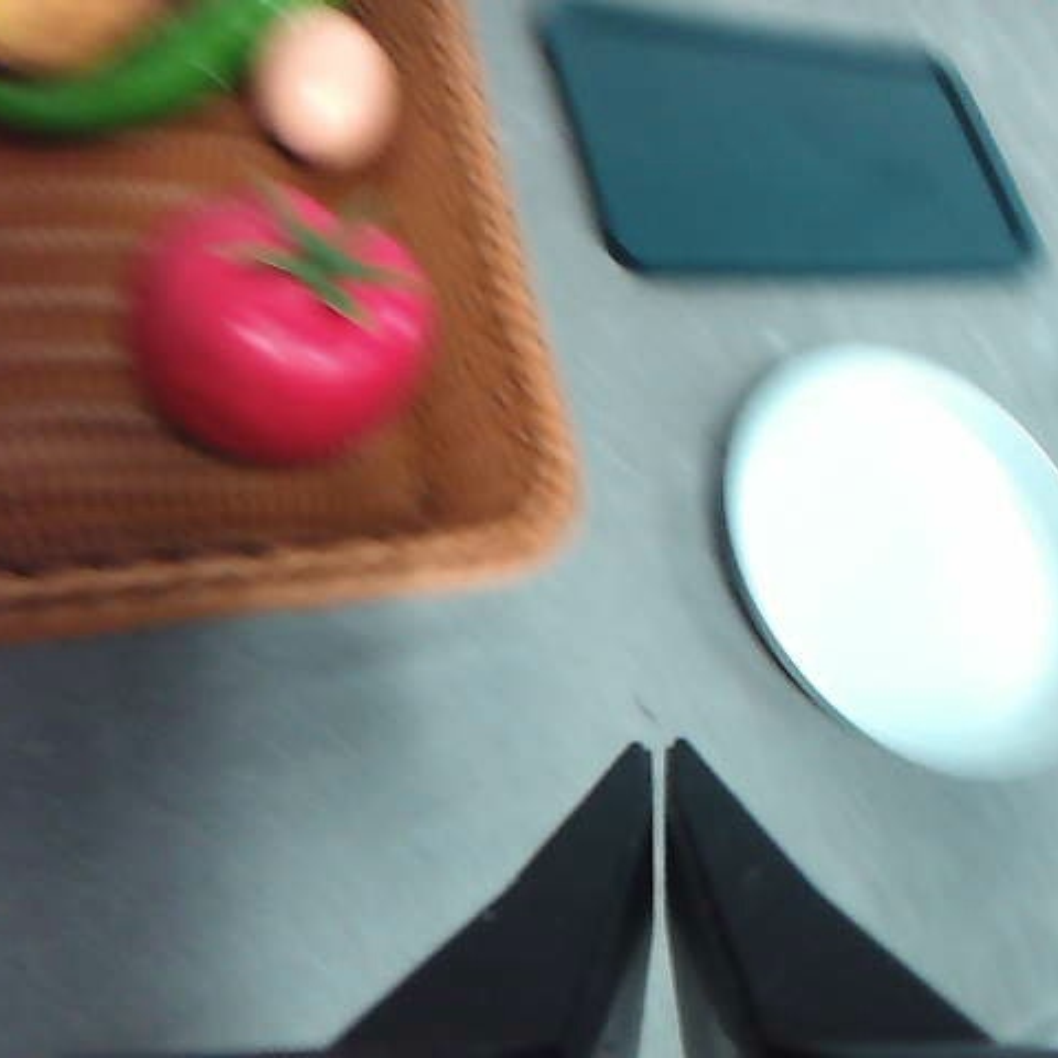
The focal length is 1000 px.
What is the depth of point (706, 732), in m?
0.359
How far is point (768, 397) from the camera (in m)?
0.420
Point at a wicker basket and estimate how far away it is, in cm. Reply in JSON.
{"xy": [516, 441], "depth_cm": 31.2}
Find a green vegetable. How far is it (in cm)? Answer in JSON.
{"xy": [135, 80], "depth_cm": 33.5}
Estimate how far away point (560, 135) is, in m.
0.453
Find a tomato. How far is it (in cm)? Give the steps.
Position in the image: (276, 325)
Edge pixels: (219, 450), (331, 213)
Apparent size = √((331 − 219)² + (450 − 213)²) = 262 px
Real size ≈ 7.6 cm
Depth = focal length × real size / apparent size = 1000 × 7.6 / 262 = 29.0 cm
